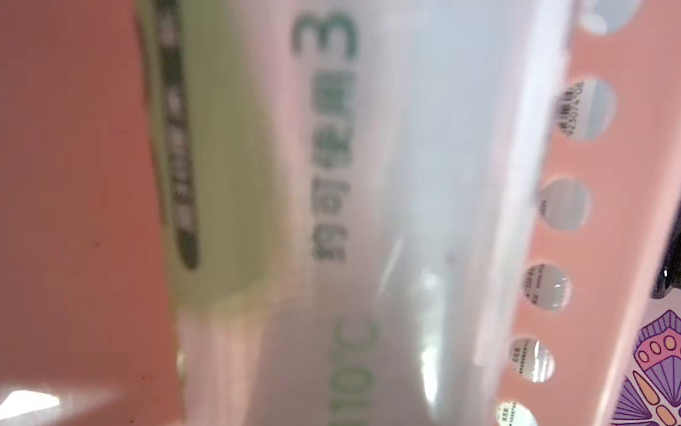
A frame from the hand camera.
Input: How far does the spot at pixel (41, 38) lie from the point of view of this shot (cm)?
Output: Approximately 7.2 centimetres
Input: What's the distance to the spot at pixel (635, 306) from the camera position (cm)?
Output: Approximately 8.7 centimetres
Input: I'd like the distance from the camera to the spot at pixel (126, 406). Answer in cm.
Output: Approximately 9.4 centimetres
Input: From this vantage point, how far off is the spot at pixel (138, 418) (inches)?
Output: Approximately 3.8 inches
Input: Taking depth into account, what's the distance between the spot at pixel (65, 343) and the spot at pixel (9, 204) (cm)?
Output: Approximately 2.8 centimetres
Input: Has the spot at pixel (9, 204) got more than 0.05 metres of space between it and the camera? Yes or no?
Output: Yes
